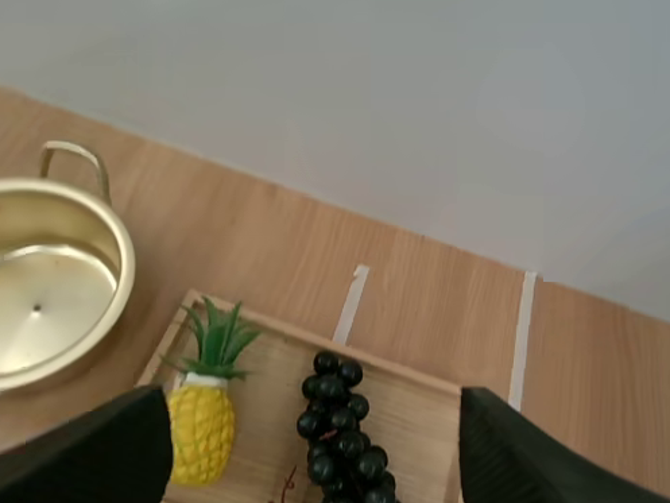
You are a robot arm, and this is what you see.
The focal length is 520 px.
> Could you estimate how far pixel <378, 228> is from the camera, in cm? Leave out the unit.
51.9
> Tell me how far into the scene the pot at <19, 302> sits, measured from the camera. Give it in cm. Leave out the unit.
41.0
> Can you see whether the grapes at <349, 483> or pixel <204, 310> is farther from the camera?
pixel <204, 310>
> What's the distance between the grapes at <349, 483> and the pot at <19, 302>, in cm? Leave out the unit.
28.1
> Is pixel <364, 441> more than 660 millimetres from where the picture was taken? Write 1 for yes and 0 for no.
0
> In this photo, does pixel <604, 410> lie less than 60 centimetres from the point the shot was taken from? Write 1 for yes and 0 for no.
1
